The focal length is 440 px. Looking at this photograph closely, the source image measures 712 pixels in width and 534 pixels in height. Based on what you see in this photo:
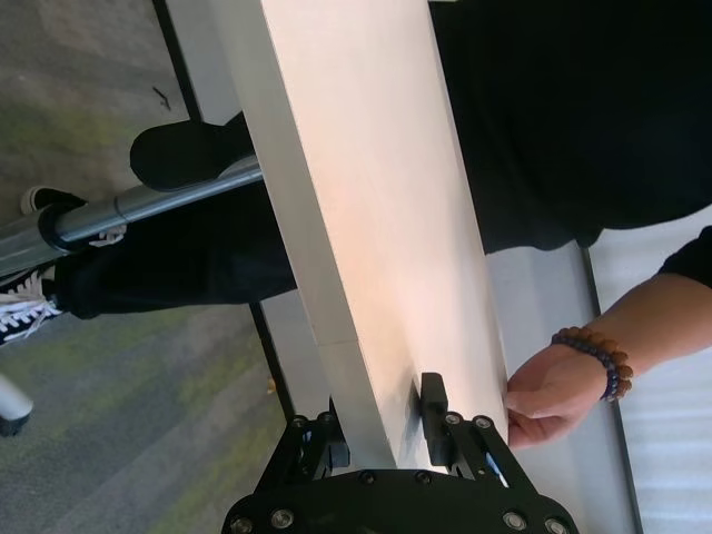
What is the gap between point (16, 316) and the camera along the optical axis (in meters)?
0.687

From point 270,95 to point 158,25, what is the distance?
1.446 metres

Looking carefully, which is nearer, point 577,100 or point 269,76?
point 269,76

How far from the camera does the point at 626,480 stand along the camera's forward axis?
3.884 ft

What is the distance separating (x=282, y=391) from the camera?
1.450 metres

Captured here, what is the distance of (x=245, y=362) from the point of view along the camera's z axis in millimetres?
1326

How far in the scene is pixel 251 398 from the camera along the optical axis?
1317 mm

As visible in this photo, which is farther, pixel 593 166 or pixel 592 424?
pixel 592 424

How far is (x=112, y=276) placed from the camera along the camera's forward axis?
2.259 feet

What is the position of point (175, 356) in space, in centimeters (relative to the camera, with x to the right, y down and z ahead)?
(-44.6, 21.5, 107.9)

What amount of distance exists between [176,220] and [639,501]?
4.456 feet

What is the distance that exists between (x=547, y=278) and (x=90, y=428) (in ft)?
3.628

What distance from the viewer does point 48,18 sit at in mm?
942

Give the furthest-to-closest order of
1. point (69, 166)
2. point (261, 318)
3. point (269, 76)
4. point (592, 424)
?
point (261, 318) → point (592, 424) → point (69, 166) → point (269, 76)

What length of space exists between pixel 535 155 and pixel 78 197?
2.829ft

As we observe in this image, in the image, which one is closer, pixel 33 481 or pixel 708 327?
pixel 708 327

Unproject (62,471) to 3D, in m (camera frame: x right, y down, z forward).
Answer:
(-0.527, 0.363, 0.781)

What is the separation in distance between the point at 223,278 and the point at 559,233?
1.542 ft

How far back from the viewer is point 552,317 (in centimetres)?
117.5

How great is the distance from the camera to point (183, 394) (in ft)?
3.530

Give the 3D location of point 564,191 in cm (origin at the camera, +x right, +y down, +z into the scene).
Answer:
(23.9, -8.9, 49.9)

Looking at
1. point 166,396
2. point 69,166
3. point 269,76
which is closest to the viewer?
point 269,76

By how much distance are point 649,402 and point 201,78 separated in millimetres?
1534
